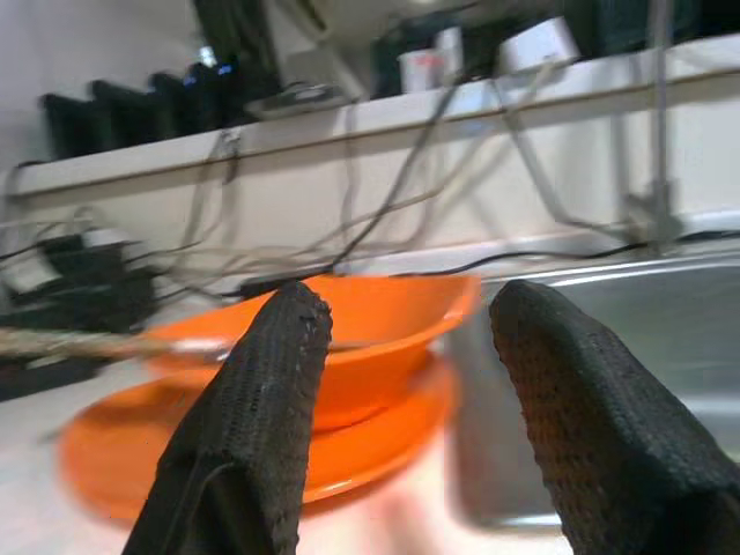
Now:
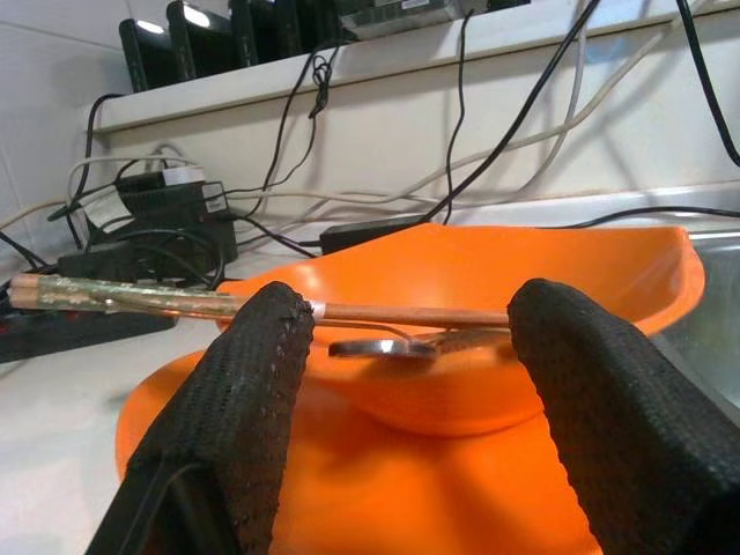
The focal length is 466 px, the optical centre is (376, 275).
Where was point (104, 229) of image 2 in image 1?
[27, 290]
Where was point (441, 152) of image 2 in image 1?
[338, 212]
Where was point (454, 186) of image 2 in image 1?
[349, 241]
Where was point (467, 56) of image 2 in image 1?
[354, 134]
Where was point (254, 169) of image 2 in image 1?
[174, 229]
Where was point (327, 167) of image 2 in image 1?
[241, 226]
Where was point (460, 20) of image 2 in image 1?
[348, 106]
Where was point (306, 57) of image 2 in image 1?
[218, 132]
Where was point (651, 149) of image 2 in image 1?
[506, 207]
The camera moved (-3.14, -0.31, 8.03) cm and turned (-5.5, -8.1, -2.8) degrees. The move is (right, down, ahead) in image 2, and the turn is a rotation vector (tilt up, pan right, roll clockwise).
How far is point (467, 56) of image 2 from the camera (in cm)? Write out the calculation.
Match in image 1: (354, 134)
Lens distortion: small
Corrected for the turn = (354, 134) rotated by (5.5, 8.1, 2.8) degrees = (429, 83)
Shift in x = 429 - 467 = -38 px
Pixels from centre = 429 - 376 = 53 px
Depth = (focal length * move right - pixels from centre * move ahead) / shift = (466 * (-3.14) - 53 * 8.03) / (-38) = (-1463.24 - 425.59) / (-38) = -1888.83 / (-38) = 49.7 cm
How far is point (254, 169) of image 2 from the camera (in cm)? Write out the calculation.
Match in image 1: (174, 229)
Lens distortion: small
Corrected for the turn = (174, 229) rotated by (5.5, 8.1, 2.8) degrees = (249, 179)
Shift in y = 179 - 169 = 10 px
Pixels from centre = 179 - 275 = -96 px
Depth = (focal length * move down - pixels from centre * move ahead) / shift = (466 * (-0.31) - (-96) * 8.03) / 10 = (-144.46 - (-770.88)) / 10 = 626.42 / 10 = 62.6 cm
